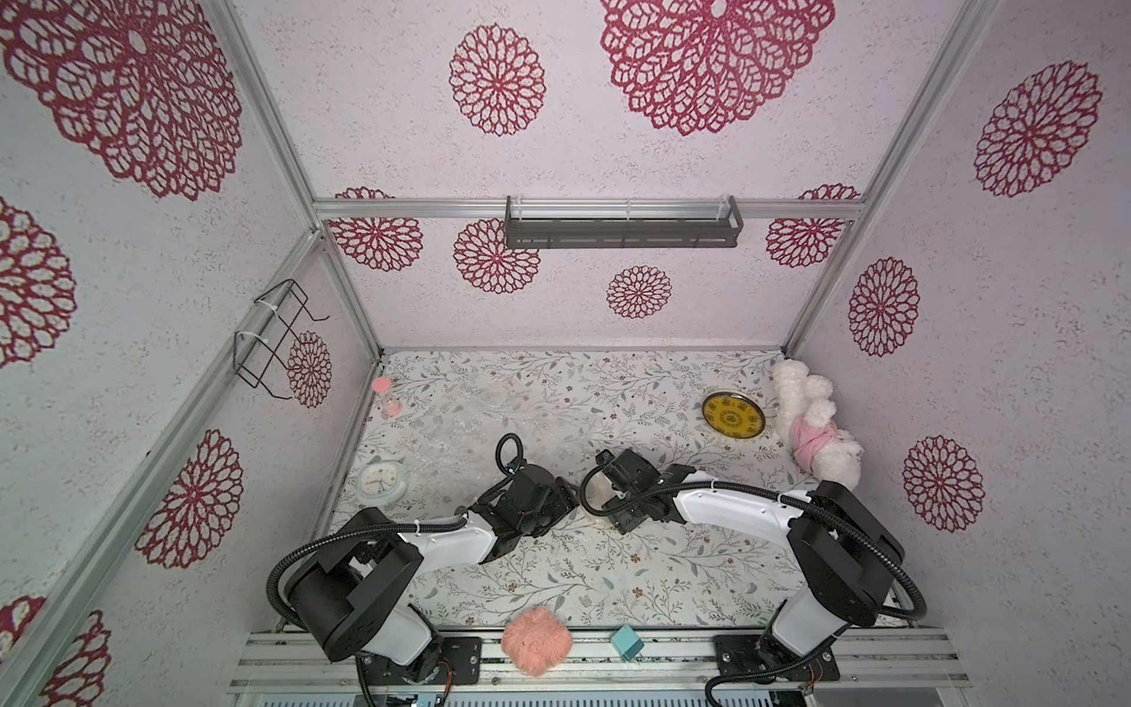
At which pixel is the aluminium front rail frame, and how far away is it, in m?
(276, 660), 0.771 m
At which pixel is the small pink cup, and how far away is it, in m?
(392, 407), 1.083 m
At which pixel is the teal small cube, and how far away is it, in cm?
(627, 641), 76.0 cm
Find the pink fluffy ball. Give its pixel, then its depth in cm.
(537, 641), 72.3 cm
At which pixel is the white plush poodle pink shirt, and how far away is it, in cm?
(807, 410), 93.8 cm
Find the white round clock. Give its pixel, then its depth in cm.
(383, 482), 94.5 cm
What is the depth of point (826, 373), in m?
1.115
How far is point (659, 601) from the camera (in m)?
0.820
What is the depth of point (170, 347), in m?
0.624
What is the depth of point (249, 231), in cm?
78.0
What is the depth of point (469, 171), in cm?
89.8
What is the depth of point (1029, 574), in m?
0.645
